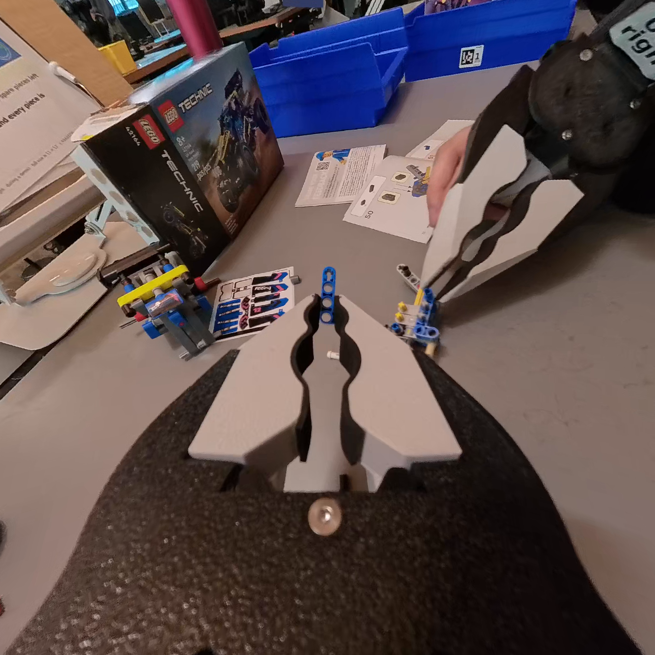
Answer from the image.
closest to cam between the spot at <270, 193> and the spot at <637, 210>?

The spot at <637, 210>, by the look of it.

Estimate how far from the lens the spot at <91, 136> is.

It's 21.5 cm away.

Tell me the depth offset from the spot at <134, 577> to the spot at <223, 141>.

26.2 cm, approximately.

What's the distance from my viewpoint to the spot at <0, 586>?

Its depth is about 16.7 cm.

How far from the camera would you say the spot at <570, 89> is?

Estimated at 15.5 cm.

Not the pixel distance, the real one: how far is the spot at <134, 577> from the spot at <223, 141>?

It's about 36.9 cm.

